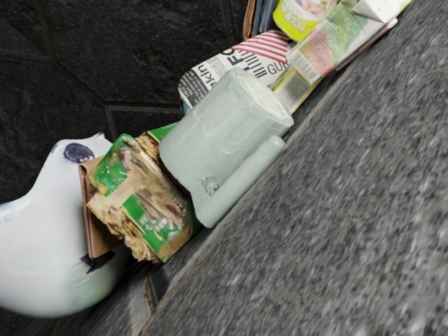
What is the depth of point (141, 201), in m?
0.752
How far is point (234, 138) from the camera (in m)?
0.669
